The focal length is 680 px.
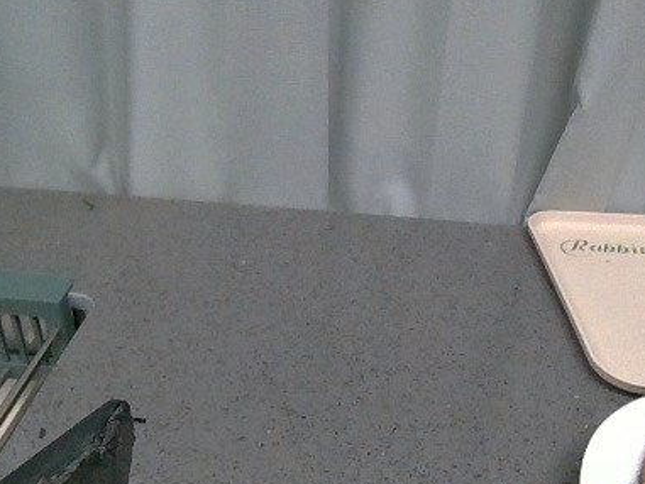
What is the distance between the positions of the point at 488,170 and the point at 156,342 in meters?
0.36

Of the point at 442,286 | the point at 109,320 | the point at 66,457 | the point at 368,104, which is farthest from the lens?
the point at 368,104

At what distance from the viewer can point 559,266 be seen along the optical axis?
2.032 ft

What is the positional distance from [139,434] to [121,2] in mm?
395

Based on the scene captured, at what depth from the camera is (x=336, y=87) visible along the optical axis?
644 mm

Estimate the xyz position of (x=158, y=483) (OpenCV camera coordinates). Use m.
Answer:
(-0.095, 0.139, 0.381)

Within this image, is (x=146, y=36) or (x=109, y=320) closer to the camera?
(x=109, y=320)

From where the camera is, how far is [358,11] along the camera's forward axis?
60.8cm

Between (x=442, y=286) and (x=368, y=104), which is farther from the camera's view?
(x=368, y=104)

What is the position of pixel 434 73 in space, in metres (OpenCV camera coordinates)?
(0.102, -0.152, 0.625)

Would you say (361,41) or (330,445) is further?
(361,41)

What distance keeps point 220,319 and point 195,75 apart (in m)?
0.25

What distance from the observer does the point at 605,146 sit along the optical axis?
0.65 metres

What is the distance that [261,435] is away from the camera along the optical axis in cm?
41.6

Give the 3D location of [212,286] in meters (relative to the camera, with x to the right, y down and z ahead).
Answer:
(-0.092, 0.038, 0.570)

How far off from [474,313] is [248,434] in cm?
22.6

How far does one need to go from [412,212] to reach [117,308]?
310 mm

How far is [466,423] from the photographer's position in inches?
17.16

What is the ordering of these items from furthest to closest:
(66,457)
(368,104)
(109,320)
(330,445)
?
(368,104)
(109,320)
(330,445)
(66,457)

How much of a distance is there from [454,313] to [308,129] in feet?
0.77

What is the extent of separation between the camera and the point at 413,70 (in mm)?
625

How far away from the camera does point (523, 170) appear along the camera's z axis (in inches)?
26.36

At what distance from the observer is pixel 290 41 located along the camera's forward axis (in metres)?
0.62
